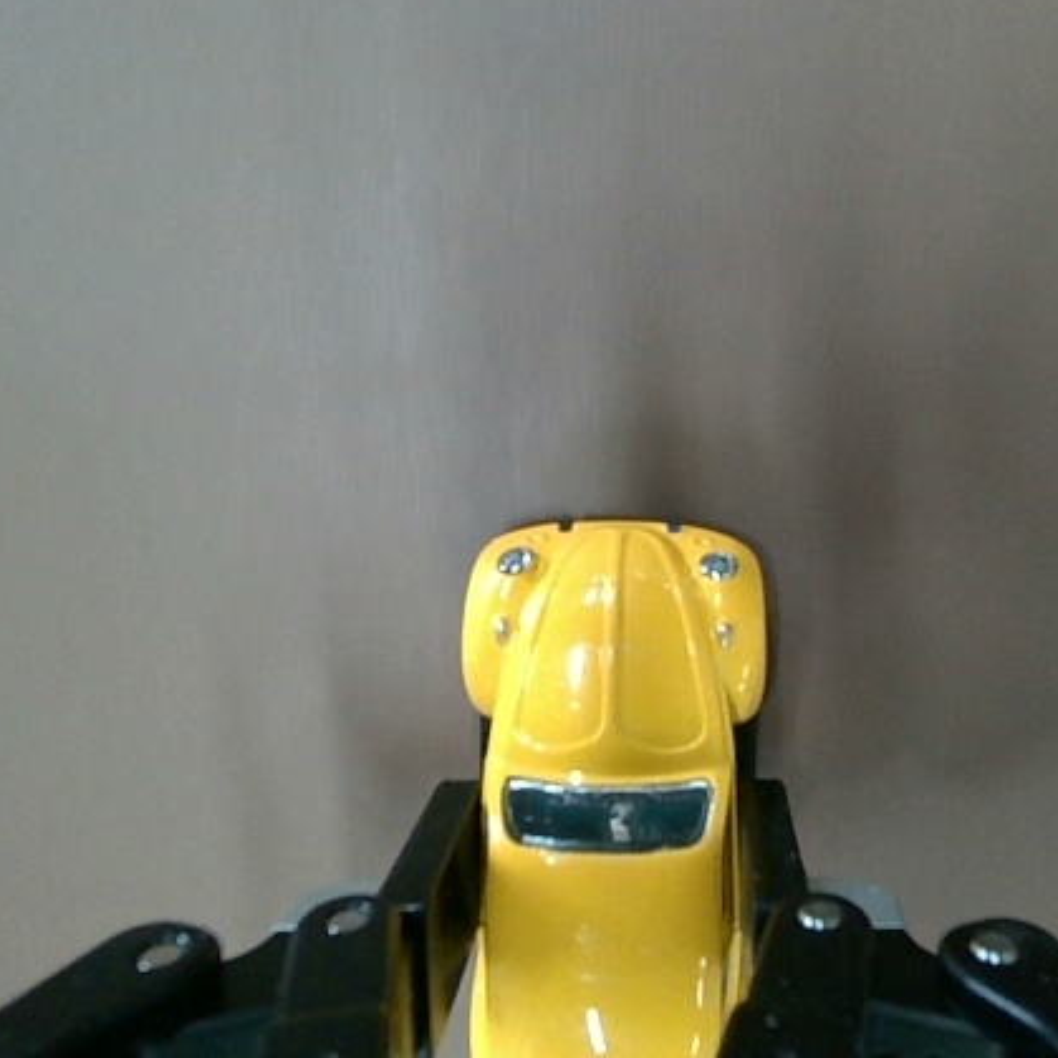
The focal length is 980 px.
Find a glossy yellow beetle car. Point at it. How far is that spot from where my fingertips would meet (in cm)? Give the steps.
Where the fingertips would meet: pixel (608, 833), depth ≈ 16.4 cm
Glossy yellow beetle car: pixel (614, 630), depth ≈ 14.4 cm
Ahead = object depth − fingertip depth = 14.4 − 16.4 = -2.0 cm
Right of the fingertips ≈ 0.2 cm
Down from the fingertips ≈ -3.8 cm
Straight-line distance = √(ahead² + right² + down²) = √((-2.0)² + 0.2² + (-3.8)²) = 4.3 cm
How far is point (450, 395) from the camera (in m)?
0.163
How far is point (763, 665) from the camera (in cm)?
15.6
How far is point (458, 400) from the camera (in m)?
0.163
